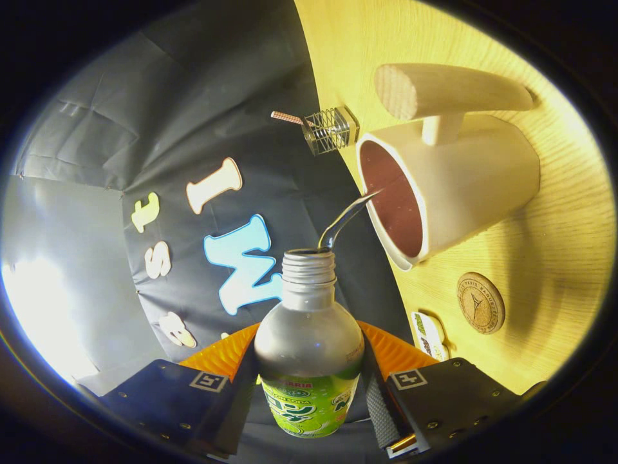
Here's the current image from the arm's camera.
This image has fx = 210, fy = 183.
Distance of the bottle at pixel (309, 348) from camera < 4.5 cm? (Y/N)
N
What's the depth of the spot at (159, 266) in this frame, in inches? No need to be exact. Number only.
34
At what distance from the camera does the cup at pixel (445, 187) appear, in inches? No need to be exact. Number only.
3
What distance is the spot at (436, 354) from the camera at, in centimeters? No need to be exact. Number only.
28
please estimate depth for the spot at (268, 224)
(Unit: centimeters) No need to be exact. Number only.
74
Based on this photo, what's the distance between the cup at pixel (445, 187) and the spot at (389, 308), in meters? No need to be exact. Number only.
0.66
